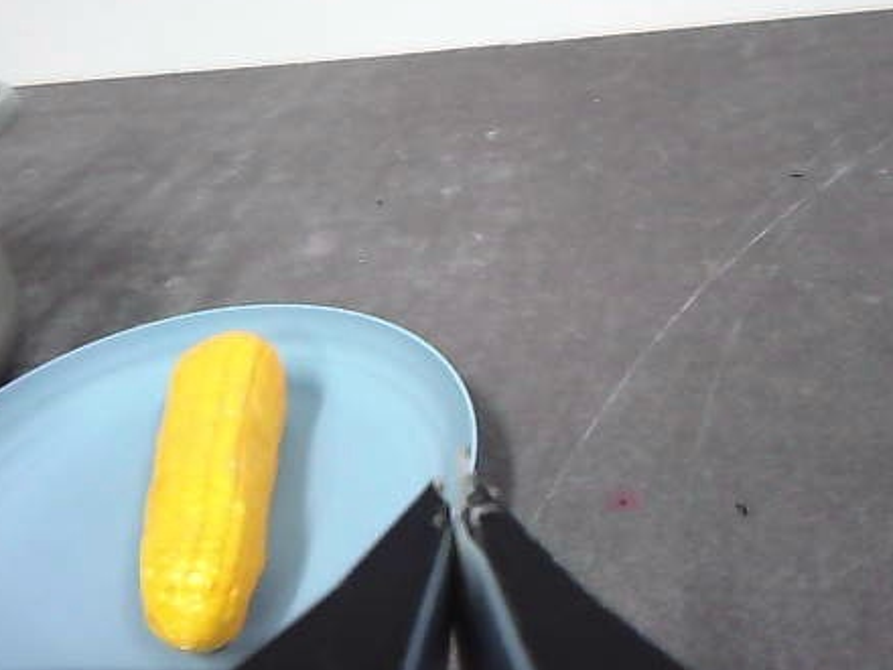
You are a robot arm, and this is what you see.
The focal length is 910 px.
**Give your best guess for how wide the cob at 214,484 is.**
Around 36 mm.

**What's the camera's distance to the cob at 214,484?**
Around 272 mm.

